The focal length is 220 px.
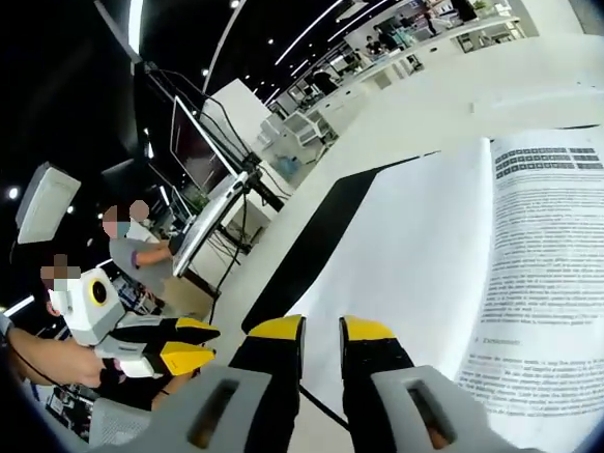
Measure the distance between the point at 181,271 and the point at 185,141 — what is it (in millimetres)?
342

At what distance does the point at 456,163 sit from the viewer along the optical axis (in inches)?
7.82

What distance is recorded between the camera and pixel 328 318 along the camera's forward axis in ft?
0.654

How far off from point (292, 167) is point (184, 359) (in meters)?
3.748

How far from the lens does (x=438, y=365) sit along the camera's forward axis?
94 millimetres

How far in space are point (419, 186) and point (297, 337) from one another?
225 millimetres

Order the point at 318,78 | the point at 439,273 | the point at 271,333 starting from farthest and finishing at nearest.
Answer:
the point at 318,78 > the point at 439,273 > the point at 271,333

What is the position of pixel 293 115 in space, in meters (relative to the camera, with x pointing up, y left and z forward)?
(1.640, 0.144, 2.946)

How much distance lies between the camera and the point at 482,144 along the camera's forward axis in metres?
0.175

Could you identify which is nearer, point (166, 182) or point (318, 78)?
point (166, 182)

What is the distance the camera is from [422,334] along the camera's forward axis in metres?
0.119

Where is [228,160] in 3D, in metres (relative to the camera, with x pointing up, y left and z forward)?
(0.143, 0.161, 0.442)

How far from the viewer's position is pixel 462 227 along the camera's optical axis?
0.146m

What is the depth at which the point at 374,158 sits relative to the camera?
38.4 cm

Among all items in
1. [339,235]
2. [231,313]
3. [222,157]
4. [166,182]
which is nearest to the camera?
[339,235]

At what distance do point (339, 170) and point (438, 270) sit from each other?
36.3cm

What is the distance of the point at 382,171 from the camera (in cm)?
32.3

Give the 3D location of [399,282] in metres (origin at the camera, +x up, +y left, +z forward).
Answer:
(-0.048, -0.081, 0.167)

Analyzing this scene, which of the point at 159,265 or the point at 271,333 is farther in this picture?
the point at 159,265

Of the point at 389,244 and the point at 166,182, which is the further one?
the point at 166,182

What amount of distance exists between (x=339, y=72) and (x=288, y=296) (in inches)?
228.36

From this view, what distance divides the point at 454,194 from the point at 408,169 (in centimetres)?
10.8

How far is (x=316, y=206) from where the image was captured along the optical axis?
1.377ft
